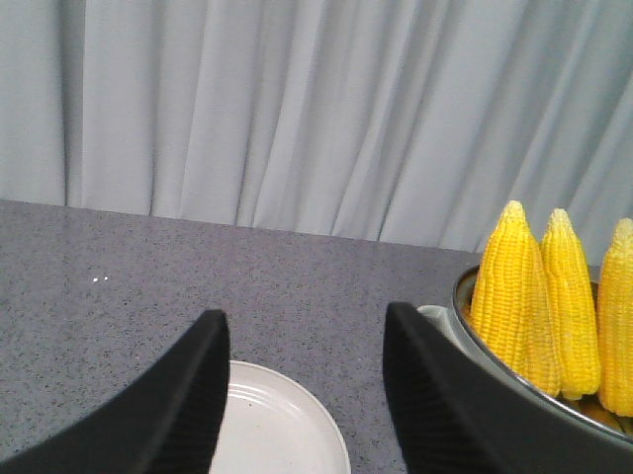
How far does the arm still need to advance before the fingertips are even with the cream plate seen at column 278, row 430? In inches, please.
9
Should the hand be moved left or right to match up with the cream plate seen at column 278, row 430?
left
